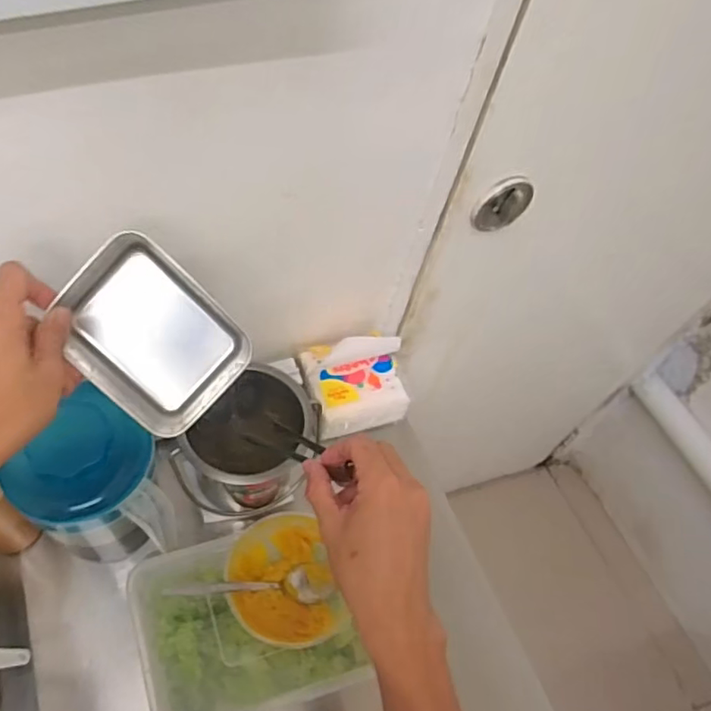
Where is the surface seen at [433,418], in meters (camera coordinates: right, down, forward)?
(0.178, 0.169, 1.560)

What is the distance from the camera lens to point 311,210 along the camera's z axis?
549 mm

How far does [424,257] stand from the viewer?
2.285 ft

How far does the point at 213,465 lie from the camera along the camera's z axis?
548 mm

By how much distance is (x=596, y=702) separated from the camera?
1570mm

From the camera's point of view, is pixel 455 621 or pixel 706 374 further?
pixel 455 621

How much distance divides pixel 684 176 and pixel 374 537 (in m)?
1.09

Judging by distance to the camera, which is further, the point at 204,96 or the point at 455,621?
the point at 455,621

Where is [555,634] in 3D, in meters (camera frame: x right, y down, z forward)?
(0.508, 0.749, 1.630)

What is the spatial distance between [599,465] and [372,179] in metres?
1.21

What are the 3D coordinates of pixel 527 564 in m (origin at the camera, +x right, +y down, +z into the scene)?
(0.439, 0.568, 1.651)

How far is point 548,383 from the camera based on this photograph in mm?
1417

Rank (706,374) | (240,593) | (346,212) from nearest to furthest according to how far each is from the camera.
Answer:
(240,593) < (346,212) < (706,374)

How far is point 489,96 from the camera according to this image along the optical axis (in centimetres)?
55.3

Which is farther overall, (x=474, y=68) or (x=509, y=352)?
(x=509, y=352)

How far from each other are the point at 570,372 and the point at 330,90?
1.06 meters

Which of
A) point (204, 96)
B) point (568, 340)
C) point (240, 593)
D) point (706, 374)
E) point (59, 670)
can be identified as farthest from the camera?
point (568, 340)

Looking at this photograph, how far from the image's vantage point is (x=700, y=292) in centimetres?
124.0

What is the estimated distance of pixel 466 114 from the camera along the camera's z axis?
1.828 feet

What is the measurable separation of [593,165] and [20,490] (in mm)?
1260

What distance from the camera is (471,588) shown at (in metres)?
1.68

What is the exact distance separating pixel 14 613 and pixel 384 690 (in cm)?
44.1

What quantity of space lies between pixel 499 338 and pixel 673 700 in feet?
3.04
